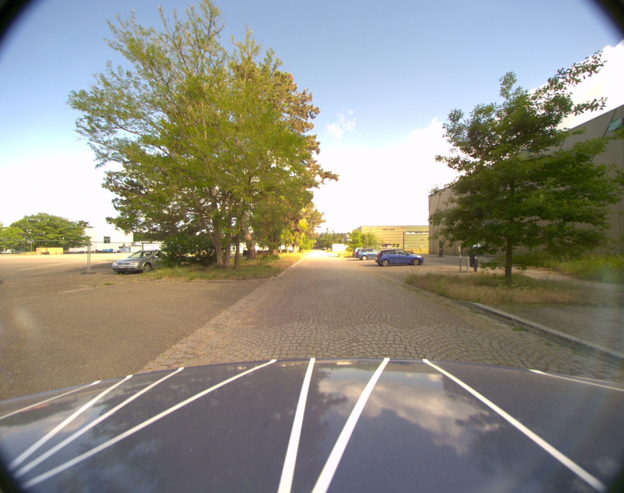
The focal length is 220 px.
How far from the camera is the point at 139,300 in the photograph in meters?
7.21

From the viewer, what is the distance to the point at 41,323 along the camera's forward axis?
4952mm

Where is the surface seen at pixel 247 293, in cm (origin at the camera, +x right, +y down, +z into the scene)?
(-254, 170, 846)

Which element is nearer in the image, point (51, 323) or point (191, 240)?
point (51, 323)

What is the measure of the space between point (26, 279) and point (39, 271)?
556 centimetres

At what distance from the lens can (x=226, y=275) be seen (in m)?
12.0

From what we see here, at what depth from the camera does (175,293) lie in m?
8.33

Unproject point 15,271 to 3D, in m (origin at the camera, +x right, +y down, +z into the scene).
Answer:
(-22.22, 1.66, 16.36)

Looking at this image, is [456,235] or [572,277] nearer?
[456,235]

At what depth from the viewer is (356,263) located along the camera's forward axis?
2444 centimetres

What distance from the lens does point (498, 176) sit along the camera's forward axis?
6210mm

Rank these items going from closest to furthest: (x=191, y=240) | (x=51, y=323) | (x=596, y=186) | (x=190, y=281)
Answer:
(x=51, y=323), (x=596, y=186), (x=190, y=281), (x=191, y=240)

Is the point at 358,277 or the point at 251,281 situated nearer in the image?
the point at 251,281

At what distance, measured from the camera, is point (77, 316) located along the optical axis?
5450 mm

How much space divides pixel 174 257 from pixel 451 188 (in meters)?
13.9

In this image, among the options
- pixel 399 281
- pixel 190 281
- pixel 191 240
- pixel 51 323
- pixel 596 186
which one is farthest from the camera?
pixel 191 240

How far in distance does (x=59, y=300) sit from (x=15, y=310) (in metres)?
1.37

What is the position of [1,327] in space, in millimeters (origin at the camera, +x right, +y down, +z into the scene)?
(-6750, 1707, 4742)

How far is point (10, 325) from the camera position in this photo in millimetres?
4864

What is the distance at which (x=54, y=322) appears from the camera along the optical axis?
504cm

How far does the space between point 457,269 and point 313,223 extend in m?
31.9

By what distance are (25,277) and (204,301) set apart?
14.8m

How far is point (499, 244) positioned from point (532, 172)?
2408 millimetres
